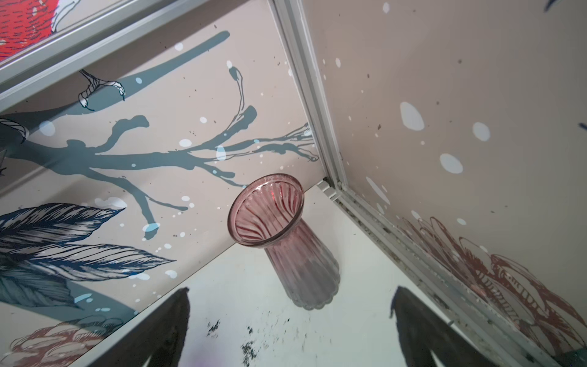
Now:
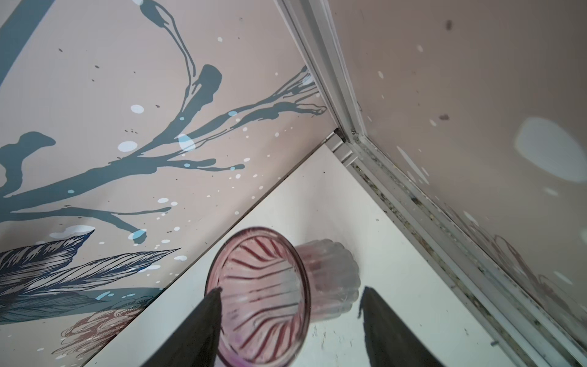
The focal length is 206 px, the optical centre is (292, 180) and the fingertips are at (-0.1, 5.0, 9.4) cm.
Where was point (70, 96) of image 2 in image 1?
[173, 101]
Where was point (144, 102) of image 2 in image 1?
[208, 117]
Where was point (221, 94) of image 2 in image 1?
[253, 126]
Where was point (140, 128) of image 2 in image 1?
[198, 132]
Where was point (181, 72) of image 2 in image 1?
[235, 105]
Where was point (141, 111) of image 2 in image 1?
[205, 121]
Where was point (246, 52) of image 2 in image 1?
[274, 105]
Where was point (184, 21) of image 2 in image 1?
[247, 81]
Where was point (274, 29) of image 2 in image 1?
[292, 97]
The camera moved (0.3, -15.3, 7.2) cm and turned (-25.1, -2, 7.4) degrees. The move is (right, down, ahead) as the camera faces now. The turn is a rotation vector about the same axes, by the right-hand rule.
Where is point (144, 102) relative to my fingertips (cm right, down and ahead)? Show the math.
Same point in image 1: (208, 117)
Lens distortion: small
With the camera's turn undone = (208, 117) rotated by (25.1, 2, -7.4) degrees = (179, 12)
Parallax in y = 12 - 102 = -90 px
Pixels from centre = 12 - 180 = -168 px
Depth = (focal length * move down - pixels from centre * move ahead) / parallax = (206 * (-15.3) - (-168) * 7.2) / (-90) = (-3151.8 - (-1209.6)) / (-90) = -1942.2 / (-90) = 21.6 cm
Right of the camera ≈ -15.6 cm
Down from the camera ≈ -7.7 cm
Offset = (right, down, depth) - fingertips = (-15.6, -7.7, 21.6) - (-0.1, 5.0, 9.4) = (-15.5, -12.7, 12.2) cm
Between the fingers? no
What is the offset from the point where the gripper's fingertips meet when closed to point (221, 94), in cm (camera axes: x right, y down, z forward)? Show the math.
Same point in image 1: (253, 126)
Lens distortion: small
With the camera's turn undone = (253, 126) rotated by (25.1, 2, -7.4) degrees = (237, 17)
Parallax in y = 17 - 94 = -77 px
Pixels from centre = 17 - 180 = -163 px
Depth = (focal length * move down - pixels from centre * move ahead) / parallax = (206 * (-15.3) - (-163) * 7.2) / (-77) = (-3151.8 - (-1173.6)) / (-77) = -1978.2 / (-77) = 25.7 cm
Right of the camera ≈ -8.8 cm
Down from the camera ≈ -10.1 cm
Offset = (right, down, depth) - fingertips = (-8.8, -10.1, 25.7) - (-0.1, 5.0, 9.4) = (-8.7, -15.1, 16.3) cm
Between the fingers? no
